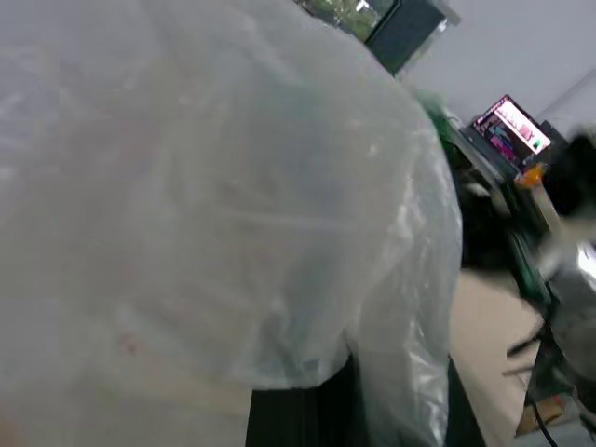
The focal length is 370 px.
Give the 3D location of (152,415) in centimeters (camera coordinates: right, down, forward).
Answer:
(-5.3, 7.0, 13.3)

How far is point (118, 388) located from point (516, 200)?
0.856ft

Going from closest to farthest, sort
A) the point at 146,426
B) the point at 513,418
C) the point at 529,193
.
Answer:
the point at 146,426 < the point at 529,193 < the point at 513,418

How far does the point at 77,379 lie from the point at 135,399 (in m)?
0.02

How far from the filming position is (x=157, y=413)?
134 millimetres

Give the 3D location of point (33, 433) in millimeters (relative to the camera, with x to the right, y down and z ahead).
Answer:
(-85, 67, 117)

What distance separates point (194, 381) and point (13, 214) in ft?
0.33

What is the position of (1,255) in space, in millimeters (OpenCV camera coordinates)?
(-116, 12, 142)

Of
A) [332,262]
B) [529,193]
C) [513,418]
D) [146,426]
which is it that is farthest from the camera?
[513,418]

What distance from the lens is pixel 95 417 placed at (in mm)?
127

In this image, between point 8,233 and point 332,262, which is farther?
point 8,233

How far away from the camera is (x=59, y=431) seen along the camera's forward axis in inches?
4.70

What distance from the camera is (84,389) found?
130 millimetres

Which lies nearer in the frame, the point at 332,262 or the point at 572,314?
the point at 332,262

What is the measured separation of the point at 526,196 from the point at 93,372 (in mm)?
269

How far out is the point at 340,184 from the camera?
5.41 inches

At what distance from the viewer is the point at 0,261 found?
14.1 cm

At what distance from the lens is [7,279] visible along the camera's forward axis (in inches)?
5.47

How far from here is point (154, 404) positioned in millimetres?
135

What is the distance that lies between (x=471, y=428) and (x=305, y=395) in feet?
0.10

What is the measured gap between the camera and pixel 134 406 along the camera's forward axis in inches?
5.22
